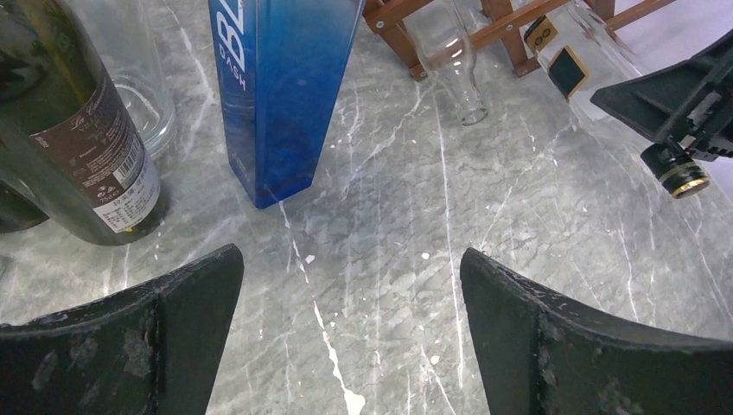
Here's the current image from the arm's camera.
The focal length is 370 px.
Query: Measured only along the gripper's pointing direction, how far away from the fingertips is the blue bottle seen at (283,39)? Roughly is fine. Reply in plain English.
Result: 9 cm more.
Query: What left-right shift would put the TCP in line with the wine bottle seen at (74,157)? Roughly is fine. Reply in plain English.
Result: Something like 14 cm to the left.
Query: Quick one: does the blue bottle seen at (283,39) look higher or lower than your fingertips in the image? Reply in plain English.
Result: In the image, the blue bottle seen at (283,39) appears higher than the fingertips.
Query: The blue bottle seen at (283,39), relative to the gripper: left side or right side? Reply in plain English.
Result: Looks like left.
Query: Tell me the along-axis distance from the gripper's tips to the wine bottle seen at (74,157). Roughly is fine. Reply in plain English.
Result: Something like 6 cm.
